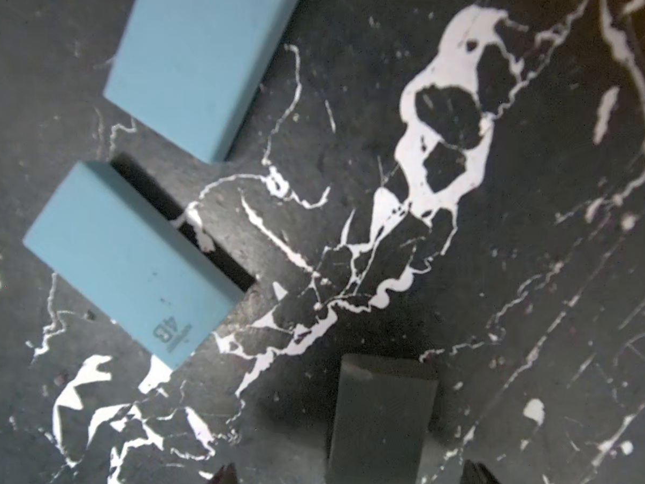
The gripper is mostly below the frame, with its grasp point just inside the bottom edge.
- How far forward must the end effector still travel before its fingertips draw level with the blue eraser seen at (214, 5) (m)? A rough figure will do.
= 0.02
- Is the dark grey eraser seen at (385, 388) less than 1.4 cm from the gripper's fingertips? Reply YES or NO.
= NO
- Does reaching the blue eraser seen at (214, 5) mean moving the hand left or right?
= left
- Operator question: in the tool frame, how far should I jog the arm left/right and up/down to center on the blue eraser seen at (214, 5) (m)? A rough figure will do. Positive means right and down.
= (-0.03, -0.10)
